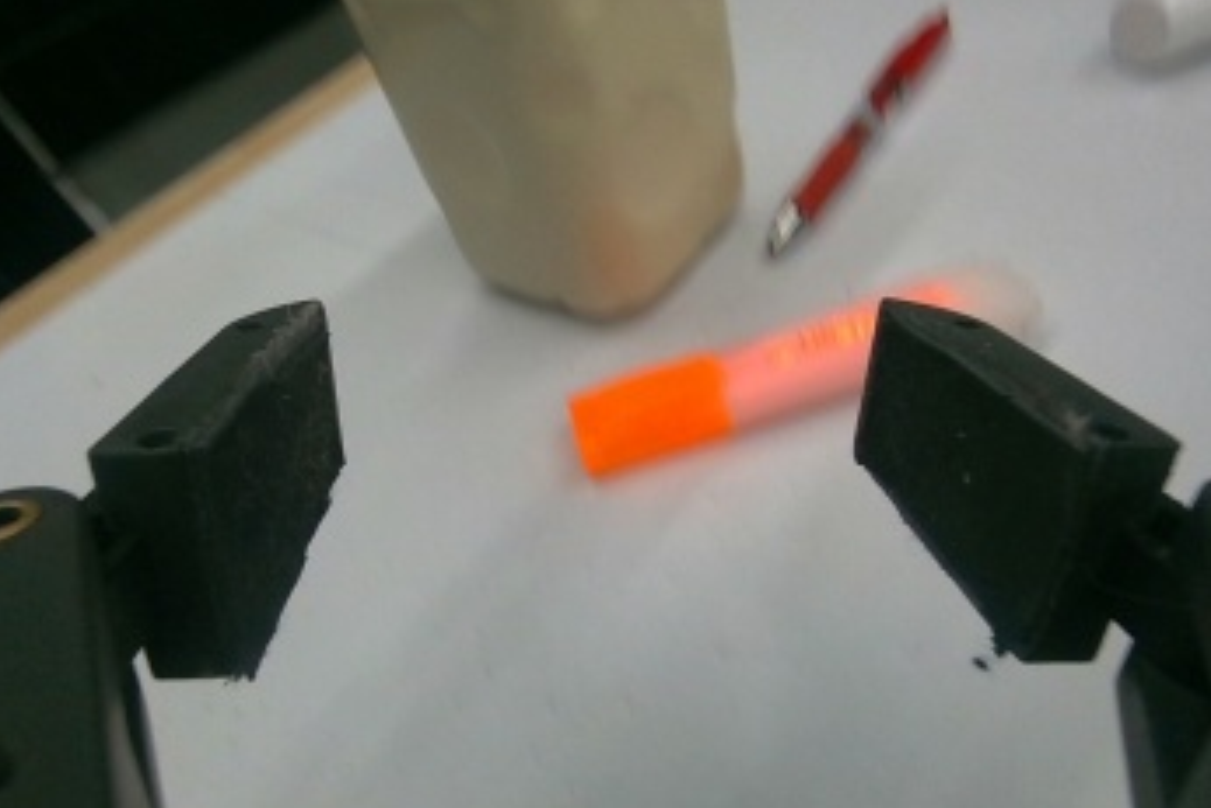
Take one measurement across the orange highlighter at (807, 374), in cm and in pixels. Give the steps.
True span ≈ 2.3 cm
Endpoints: (792, 325), (817, 405)
Span in pixels = sqrt((817 - 792)^2 + (405 - 325)^2) = 84 px
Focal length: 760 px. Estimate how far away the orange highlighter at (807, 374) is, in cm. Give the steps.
Distance from the camera = focal length * true span / span in pixels = 760 * 2.3 / 84 = 20.8 cm
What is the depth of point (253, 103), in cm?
167.1
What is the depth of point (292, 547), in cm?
9.0
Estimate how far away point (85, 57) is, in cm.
138.9
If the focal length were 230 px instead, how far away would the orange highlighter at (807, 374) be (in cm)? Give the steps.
Distance from the camera = focal length * true span / span in pixels = 230 * 2.3 / 84 = 6.3 cm
